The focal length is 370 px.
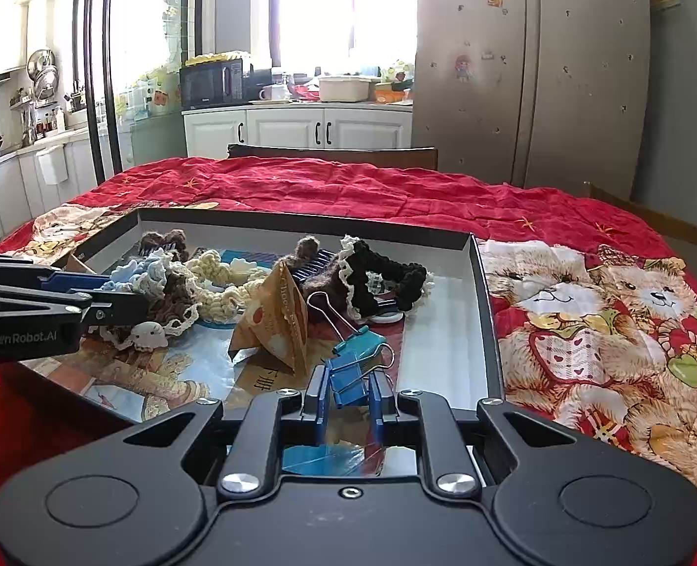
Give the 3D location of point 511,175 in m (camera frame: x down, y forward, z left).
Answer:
(-0.402, 1.231, -0.605)

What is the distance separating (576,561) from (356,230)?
272 mm

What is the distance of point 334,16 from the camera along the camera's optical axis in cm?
180.8

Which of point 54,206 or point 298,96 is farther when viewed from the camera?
point 54,206

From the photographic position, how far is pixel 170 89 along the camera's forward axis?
73.44 inches

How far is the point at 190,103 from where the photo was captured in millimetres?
1867

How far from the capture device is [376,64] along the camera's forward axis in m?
1.83

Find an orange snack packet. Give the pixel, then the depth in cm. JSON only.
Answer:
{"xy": [278, 322], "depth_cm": 18.2}

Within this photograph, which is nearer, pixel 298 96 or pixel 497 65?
pixel 497 65

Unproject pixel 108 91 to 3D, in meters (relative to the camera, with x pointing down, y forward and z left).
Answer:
(-0.979, 1.386, 1.220)

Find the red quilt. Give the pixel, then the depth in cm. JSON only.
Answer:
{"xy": [599, 322], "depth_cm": 23.4}

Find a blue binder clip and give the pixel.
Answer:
[355, 366]

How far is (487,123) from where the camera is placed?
1.17 m

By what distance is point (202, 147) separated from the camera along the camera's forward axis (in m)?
1.95

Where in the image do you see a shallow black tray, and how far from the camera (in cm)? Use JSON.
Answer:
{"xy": [482, 292], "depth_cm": 21.2}

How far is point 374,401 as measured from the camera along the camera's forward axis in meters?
0.11

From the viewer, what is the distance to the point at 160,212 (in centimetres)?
32.2

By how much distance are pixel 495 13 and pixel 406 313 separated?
128.9cm

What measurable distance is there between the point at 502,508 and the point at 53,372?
9.79 inches

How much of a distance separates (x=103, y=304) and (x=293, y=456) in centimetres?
12.4

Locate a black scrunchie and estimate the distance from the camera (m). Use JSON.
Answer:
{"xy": [382, 272], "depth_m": 0.241}

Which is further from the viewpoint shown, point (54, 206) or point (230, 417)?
point (54, 206)
